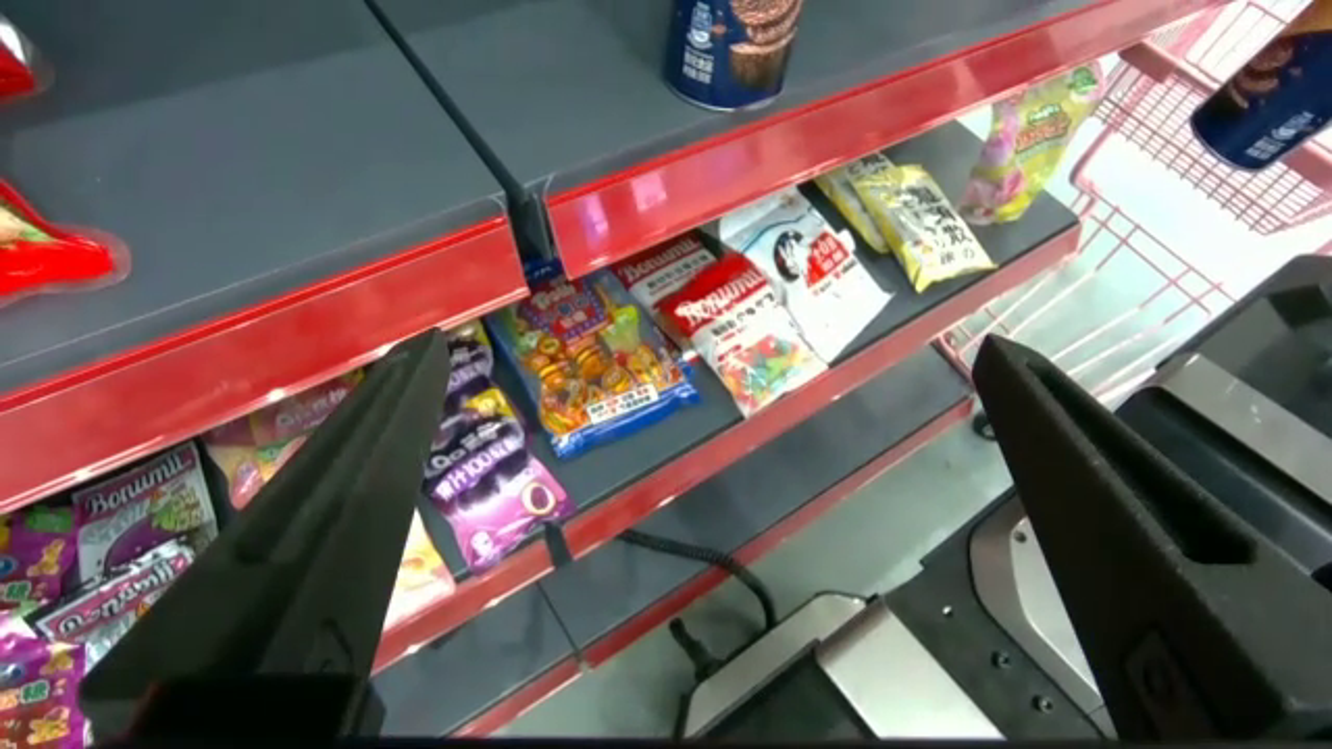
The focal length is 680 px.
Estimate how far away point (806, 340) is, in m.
0.797
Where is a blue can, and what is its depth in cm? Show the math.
Pixel: (733, 34)
Edges: (667, 55), (787, 55)
Size in pixels = 787 - 667 = 120 px
Physical size ≈ 5.9 cm
Distance from the camera = focal length * physical size / size in pixels = 680 * 5.9 / 120 = 33.4 cm
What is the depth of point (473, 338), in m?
0.728
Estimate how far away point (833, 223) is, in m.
0.919
